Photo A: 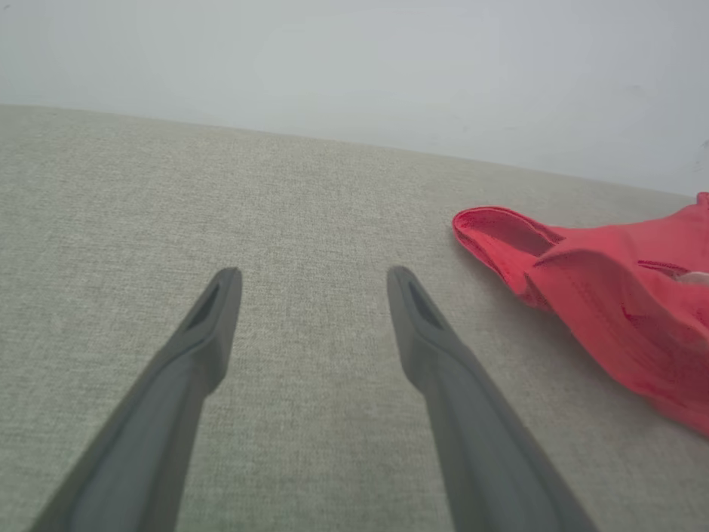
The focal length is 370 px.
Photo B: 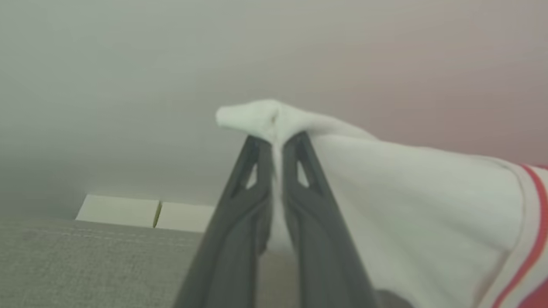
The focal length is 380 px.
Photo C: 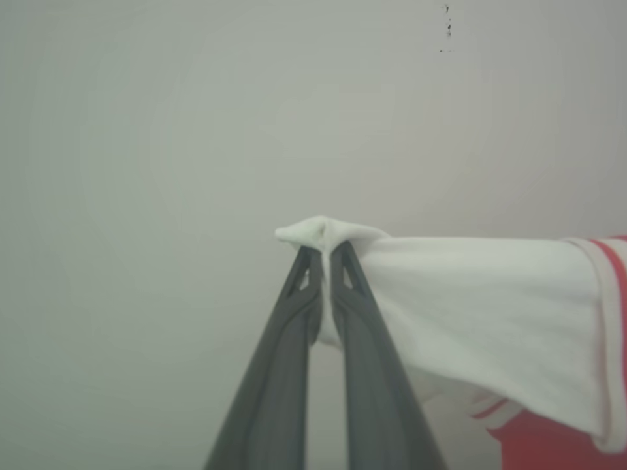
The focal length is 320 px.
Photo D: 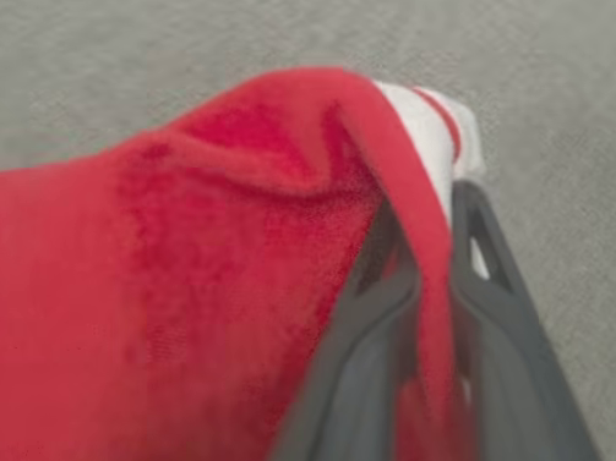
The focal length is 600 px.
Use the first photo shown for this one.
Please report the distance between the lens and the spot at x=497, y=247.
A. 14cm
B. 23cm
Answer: B
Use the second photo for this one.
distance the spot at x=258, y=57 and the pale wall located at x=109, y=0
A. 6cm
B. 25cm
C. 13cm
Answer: C
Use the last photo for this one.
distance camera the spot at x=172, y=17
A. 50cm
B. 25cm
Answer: B
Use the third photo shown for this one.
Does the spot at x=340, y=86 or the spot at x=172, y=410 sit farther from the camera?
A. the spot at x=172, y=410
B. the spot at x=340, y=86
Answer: A
